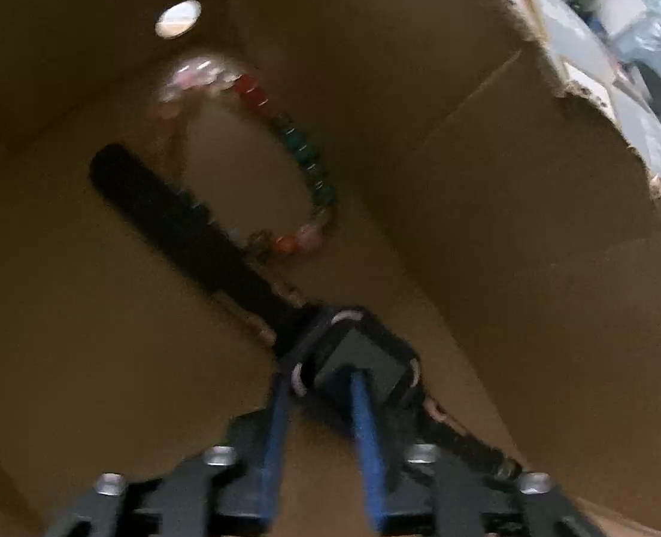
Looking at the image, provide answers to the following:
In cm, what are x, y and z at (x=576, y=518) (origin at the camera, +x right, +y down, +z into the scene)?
(5.2, 5.0, 5.0)

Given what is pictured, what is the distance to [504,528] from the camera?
0.183 feet

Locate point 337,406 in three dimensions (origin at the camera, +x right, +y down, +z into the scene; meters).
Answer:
(0.003, 0.046, 0.117)

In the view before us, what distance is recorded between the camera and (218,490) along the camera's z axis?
0.06 metres

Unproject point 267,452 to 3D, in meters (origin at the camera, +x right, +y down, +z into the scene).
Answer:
(-0.015, 0.044, 0.079)

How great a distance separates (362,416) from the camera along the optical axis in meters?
0.10

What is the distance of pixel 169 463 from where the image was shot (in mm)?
121

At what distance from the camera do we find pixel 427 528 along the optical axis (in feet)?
0.19

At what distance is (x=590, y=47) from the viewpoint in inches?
5.94

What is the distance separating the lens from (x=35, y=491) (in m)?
0.10

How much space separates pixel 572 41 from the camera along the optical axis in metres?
0.15

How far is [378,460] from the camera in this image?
7.7 cm
